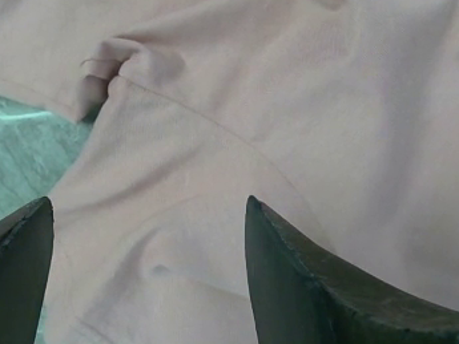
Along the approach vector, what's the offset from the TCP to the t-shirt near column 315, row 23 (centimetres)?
Projected onto the approach axis, the distance from the fingertips to the t-shirt near column 315, row 23 comes to 9.9 centimetres.
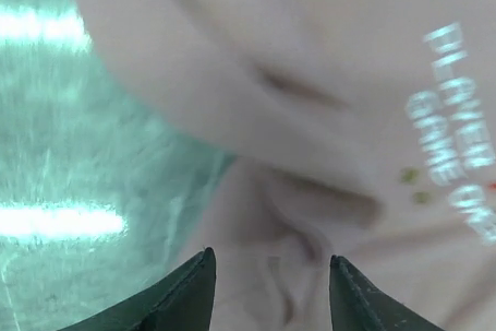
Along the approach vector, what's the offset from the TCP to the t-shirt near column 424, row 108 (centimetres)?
Projected onto the approach axis, the distance from the fingertips to the t-shirt near column 424, row 108 comes to 10.0 centimetres.
